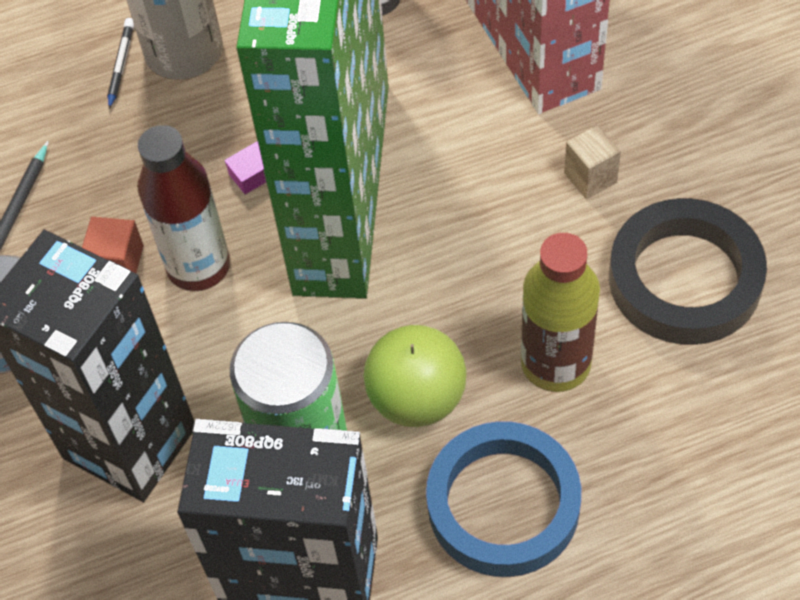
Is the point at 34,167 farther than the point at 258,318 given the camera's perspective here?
Yes

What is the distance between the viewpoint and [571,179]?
114.6 centimetres

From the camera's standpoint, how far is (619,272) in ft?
3.538

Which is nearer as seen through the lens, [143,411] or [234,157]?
[143,411]

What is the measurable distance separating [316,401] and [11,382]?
275 mm

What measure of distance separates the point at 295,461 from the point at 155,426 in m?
0.168

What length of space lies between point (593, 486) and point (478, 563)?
10.1cm

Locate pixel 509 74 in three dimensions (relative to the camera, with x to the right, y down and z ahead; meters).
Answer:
(0.088, -0.182, 1.208)

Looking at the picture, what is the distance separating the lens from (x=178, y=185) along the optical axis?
3.339ft

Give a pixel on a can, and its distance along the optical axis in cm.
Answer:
[287,378], 93.7 cm

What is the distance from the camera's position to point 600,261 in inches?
43.79

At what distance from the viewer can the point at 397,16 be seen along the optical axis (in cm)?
124.6

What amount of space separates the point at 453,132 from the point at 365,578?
1.280 ft

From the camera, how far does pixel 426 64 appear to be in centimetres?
121.8

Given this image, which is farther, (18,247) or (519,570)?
(18,247)

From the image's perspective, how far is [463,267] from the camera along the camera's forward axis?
111.6 cm

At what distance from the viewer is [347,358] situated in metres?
1.082

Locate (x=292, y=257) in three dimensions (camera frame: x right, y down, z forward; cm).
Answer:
(-7.6, -3.0, 106.4)
